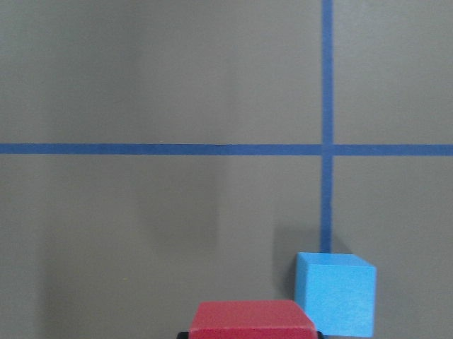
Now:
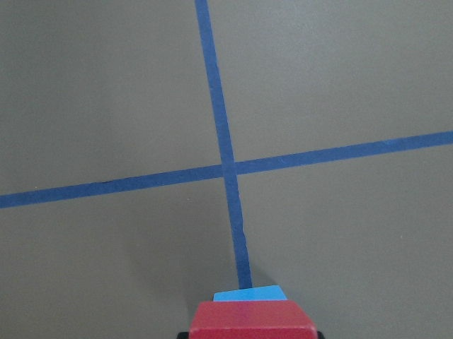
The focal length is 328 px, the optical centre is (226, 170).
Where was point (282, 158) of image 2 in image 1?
[376, 147]
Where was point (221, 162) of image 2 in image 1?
[321, 142]
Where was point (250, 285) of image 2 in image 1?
[329, 251]
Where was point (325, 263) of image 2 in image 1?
[399, 243]
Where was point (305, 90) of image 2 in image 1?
[406, 89]
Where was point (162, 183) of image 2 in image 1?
[267, 153]
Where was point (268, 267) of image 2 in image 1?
[348, 238]
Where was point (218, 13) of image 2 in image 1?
[338, 10]
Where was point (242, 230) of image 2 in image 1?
[330, 204]
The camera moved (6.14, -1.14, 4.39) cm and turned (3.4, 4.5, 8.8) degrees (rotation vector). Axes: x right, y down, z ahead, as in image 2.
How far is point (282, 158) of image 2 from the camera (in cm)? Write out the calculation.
In image 1: (376, 147)
Lens distortion: small
Without the rotation = (376, 147) rotated by (-3.4, -4.5, -8.8) degrees = (342, 147)
Disparity in x = 342 - 282 = 60 px
Pixels from centre = 342 - 226 = 116 px
Depth = (focal length · move right - pixels from centre · move ahead) / disparity = (328 · 6.14 - 116 · 4.39) / 60 = (2013.92 - 509.24) / 60 = 1504.68 / 60 = 25.1 cm
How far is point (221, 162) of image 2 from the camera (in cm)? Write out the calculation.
In image 1: (321, 142)
Lens distortion: small
Without the rotation = (321, 142) rotated by (-3.4, -4.5, -8.8) degrees = (290, 150)
Disparity in x = 290 - 221 = 69 px
Pixels from centre = 290 - 226 = 64 px
Depth = (focal length · move right - pixels from centre · move ahead) / disparity = (328 · 6.14 - 64 · 4.39) / 69 = (2013.92 - 280.96) / 69 = 1732.96 / 69 = 25.1 cm
